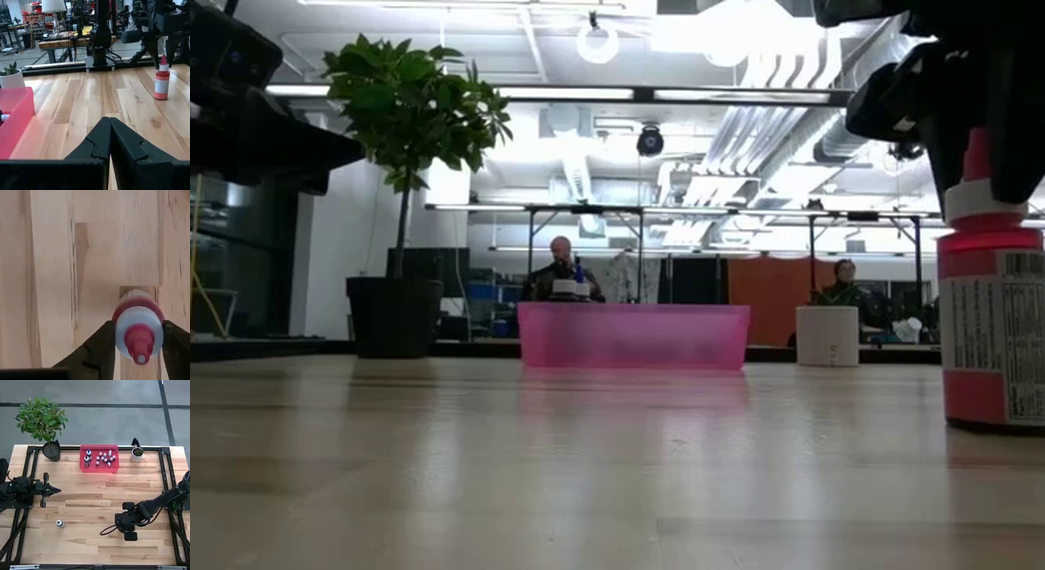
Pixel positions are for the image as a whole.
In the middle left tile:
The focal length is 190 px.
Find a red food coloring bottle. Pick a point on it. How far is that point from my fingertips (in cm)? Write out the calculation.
Where the fingertips would meet: pixel (140, 328), depth ≈ 10.9 cm
Red food coloring bottle: pixel (137, 329), depth ≈ 9.3 cm
Ahead = object depth - fingertip depth = 9.3 - 10.9 = -1.6 cm
Right of the fingertips ≈ -0.3 cm
Down from the fingertips ≈ -0.2 cm
Straight-line distance = √(ahead² + right² + down²) = √((-1.6)² + (-0.3)² + (-0.2)²) = 1.6 cm
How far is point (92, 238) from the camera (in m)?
0.187
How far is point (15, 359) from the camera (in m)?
0.206
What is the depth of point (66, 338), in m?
0.200
